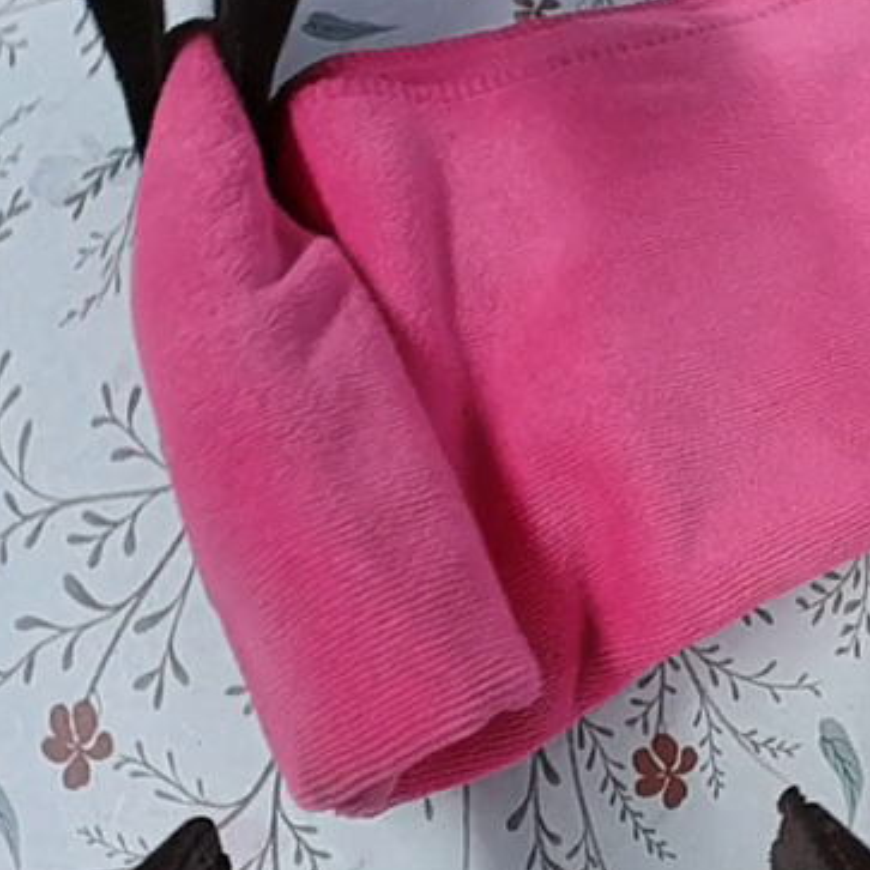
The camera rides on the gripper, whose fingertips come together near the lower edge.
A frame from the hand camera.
is the pink towel seen at (636, 312) on the gripper's right side
A. No
B. Yes
B
Based on the wrist camera, what up or down move of the end effector aligns it with the pink towel seen at (636, 312)?
A. up 45 mm
B. down 45 mm
A
What's the depth to the pink towel seen at (636, 312)?
A. 148 mm
B. 94 mm
C. 38 mm
D. 59 mm
A
